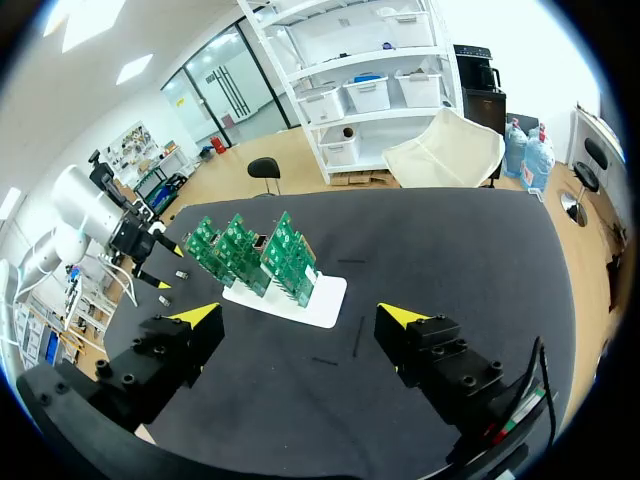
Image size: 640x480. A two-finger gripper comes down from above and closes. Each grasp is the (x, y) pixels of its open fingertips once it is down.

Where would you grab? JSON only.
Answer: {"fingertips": [[263, 277], [299, 224]]}

